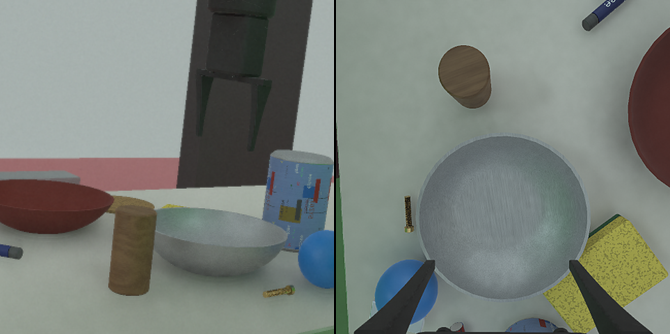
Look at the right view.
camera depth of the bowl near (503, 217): 272 mm
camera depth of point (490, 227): 273 mm
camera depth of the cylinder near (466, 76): 188 mm
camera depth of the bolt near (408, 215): 266 mm
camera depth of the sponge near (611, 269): 260 mm
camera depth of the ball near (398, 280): 231 mm
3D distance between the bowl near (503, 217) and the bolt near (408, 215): 95 mm
